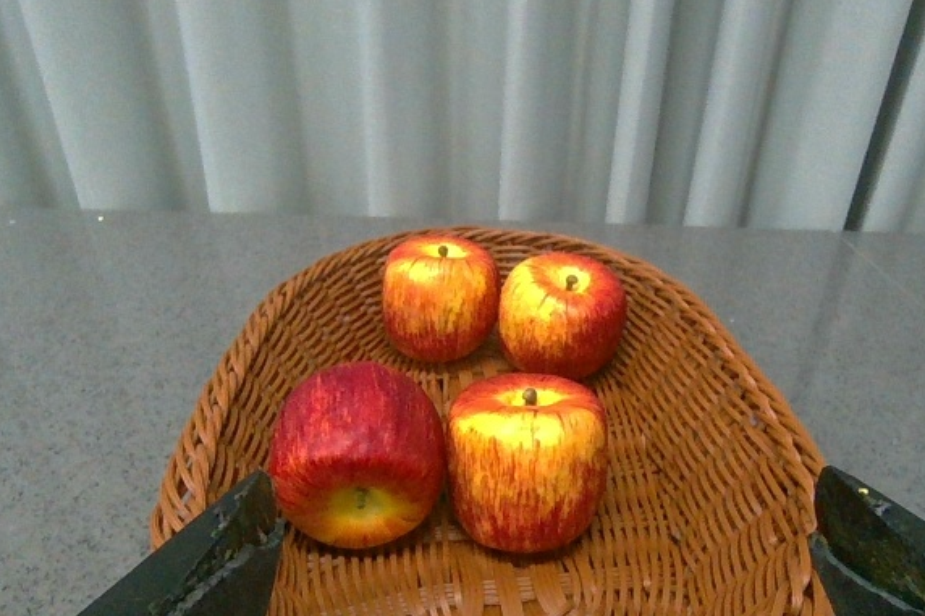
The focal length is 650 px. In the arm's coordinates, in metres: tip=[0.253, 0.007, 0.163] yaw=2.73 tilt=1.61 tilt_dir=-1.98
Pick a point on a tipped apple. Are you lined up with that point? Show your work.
Tipped apple: pixel (358, 455)
Going straight down, the gripper lands: below the image
Gap right in the image ~ -0.048 m
Gap up in the image ~ 0.105 m
Image right, in the arm's axes = (cos(yaw), sin(yaw)) = (cos(2.73), sin(2.73)) = (-0.916, 0.400)
Image up, in the arm's axes = (-sin(yaw), cos(yaw)) = (-0.400, -0.916)
Move = gap right * image right + gap up * image up = -0.048 * (-0.916, 0.400) + 0.105 * (-0.400, -0.916) = (0.002, -0.115) m
Goal = tip + move = (0.253, 0.007) + (0.002, -0.115) = (0.255, -0.108) m
Distance to move = sqrt(0.002**2 + (-0.115)**2) = 0.115 m
Lined up (within 0.02 m)? 0.115 >= 0.02, so no
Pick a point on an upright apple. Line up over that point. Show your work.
Upright apple: pixel (527, 459)
Going straight down, the gripper lands: below the image
Gap right in the image ~ 0.013 m
Gap up in the image ~ 0.109 m
Image right, in the arm's axes = (cos(yaw), sin(yaw)) = (cos(2.73), sin(2.73)) = (-0.916, 0.400)
Image up, in the arm's axes = (-sin(yaw), cos(yaw)) = (-0.400, -0.916)
Move = gap right * image right + gap up * image up = 0.013 * (-0.916, 0.400) + 0.109 * (-0.400, -0.916) = (-0.056, -0.095) m
Goal = tip + move = (0.253, 0.007) + (-0.056, -0.095) = (0.197, -0.088) m
Distance to move = sqrt((-0.056)**2 + (-0.095)**2) = 0.110 m
Lined up already (within 0.02 m)? 0.110 >= 0.02, so no
